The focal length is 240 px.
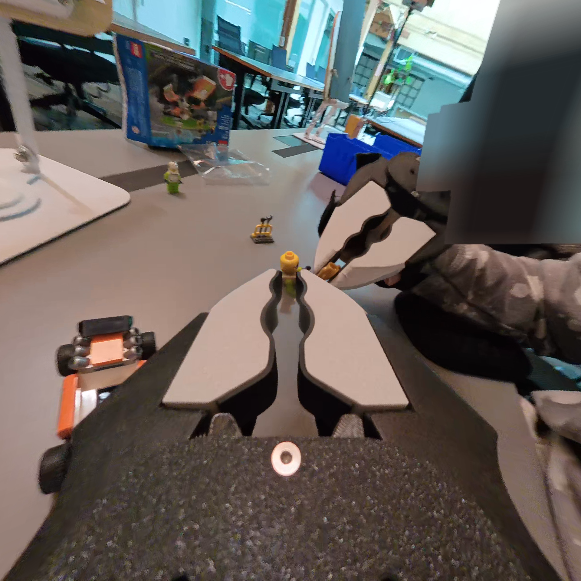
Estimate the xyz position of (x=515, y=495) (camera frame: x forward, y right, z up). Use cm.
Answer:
(20.5, 18.9, -17.2)

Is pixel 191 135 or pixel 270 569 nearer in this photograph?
pixel 270 569

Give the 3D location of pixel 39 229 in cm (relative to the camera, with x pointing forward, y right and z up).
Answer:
(23.7, -24.5, 5.9)

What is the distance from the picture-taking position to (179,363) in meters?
0.073

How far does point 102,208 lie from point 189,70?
311mm

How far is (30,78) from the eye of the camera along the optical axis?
2273mm

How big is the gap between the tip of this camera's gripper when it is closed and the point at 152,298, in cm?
15.5

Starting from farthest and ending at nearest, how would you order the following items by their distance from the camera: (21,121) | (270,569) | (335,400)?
(21,121), (335,400), (270,569)

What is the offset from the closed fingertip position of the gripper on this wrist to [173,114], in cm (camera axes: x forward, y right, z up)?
(29.4, -20.9, 30.7)

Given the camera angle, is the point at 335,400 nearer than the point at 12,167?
Yes

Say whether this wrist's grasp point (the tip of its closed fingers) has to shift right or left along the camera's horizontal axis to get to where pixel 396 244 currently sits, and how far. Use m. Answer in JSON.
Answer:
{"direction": "right", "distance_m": 0.076}

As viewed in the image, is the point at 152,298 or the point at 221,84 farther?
the point at 221,84

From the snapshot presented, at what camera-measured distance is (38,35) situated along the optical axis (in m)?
1.136

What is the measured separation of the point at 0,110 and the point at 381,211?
1.600 meters

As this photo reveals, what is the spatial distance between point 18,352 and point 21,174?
24.1 cm

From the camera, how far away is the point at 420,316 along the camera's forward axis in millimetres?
316

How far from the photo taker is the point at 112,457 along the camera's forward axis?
52 mm

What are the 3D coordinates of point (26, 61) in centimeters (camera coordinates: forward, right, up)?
(156.3, -169.5, 147.0)

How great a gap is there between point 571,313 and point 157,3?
6353 mm

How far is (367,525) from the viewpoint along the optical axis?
1.61 inches

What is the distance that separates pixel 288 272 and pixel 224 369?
7.3 centimetres

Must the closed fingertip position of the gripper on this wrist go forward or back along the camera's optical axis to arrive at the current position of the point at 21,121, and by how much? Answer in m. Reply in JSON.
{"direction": "forward", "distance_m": 0.114}

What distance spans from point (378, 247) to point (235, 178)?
15.96 inches

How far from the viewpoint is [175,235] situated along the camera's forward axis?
0.996 ft

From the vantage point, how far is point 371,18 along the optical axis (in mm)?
4975

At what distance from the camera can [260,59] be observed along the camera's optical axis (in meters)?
4.767

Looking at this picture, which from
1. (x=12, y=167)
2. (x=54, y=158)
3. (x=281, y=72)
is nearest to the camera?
(x=12, y=167)
